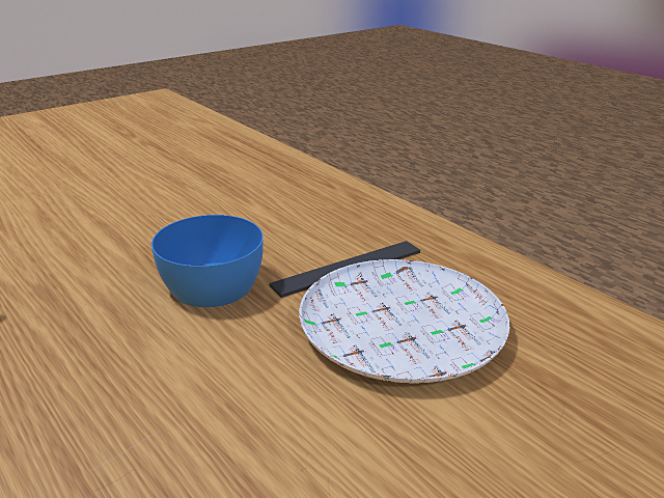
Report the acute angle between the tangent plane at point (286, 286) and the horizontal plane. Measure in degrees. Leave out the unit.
2
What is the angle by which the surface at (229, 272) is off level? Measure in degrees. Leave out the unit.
86
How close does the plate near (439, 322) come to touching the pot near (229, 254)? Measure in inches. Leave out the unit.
2.2
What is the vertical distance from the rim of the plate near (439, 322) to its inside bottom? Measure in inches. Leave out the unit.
0.5
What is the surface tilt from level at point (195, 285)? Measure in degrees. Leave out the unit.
79
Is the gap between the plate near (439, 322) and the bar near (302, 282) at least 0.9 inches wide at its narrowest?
No
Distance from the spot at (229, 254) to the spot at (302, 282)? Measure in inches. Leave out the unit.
3.7
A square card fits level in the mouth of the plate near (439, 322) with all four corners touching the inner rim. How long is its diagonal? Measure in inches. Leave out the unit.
7.6
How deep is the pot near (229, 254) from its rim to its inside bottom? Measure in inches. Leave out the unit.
2.1
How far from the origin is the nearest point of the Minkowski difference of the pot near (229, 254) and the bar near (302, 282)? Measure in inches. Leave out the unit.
0.6
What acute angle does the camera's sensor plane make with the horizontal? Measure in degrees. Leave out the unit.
61
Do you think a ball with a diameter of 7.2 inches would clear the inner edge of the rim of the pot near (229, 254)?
No
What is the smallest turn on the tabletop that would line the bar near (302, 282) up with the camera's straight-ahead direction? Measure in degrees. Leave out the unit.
57
